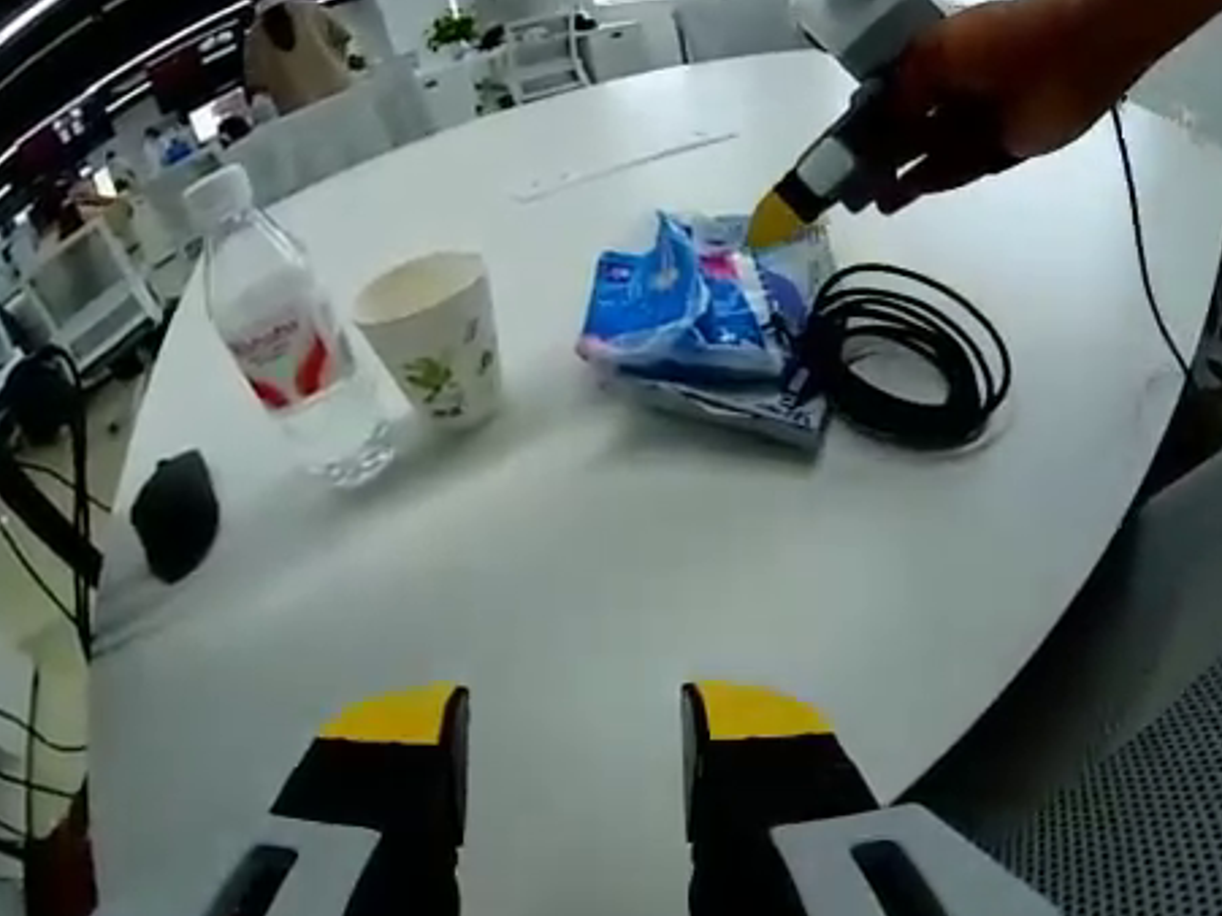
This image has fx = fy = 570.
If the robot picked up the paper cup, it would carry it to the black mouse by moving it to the left in the frame.
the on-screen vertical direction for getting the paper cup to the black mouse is down
